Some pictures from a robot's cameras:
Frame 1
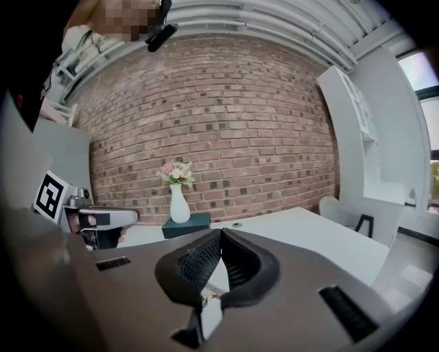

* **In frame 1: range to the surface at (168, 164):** 47.0 cm.
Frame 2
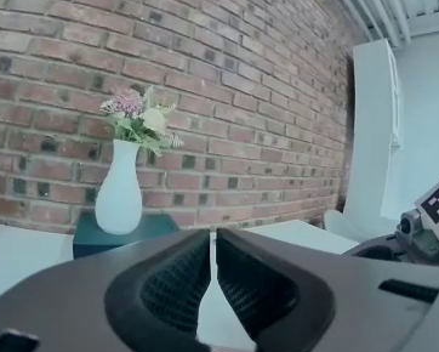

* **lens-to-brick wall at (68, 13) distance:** 27.6 cm.
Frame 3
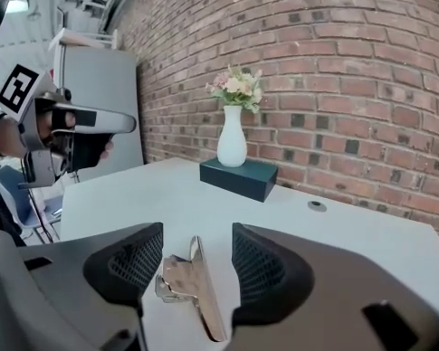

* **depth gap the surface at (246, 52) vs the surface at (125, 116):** 25.7 cm.
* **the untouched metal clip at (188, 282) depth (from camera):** 17.0 cm.
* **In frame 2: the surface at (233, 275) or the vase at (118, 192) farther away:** The vase at (118, 192).
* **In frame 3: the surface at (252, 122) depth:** 49.8 cm.
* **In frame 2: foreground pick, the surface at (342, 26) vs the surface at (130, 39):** The surface at (130, 39).
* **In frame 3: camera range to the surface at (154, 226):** 9.9 cm.
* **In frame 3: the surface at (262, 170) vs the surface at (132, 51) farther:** The surface at (132, 51).
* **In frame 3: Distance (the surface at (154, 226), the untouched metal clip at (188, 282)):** 13.2 cm.
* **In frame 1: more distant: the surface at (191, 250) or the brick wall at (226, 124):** The brick wall at (226, 124).
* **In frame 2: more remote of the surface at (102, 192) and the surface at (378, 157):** The surface at (378, 157).
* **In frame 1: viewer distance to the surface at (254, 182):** 64.5 cm.
